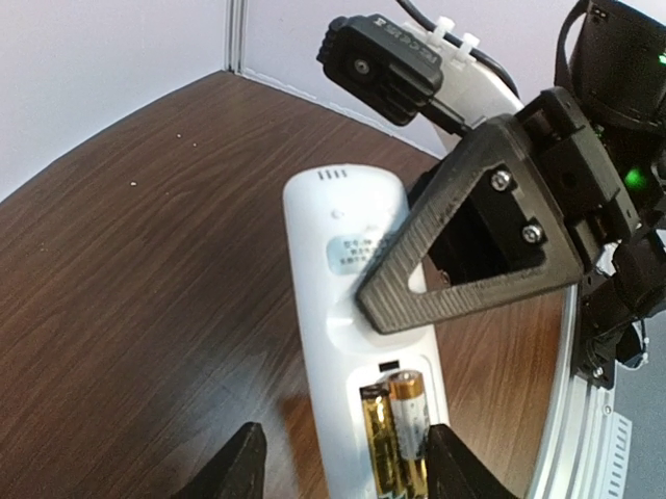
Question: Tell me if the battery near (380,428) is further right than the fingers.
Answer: Yes.

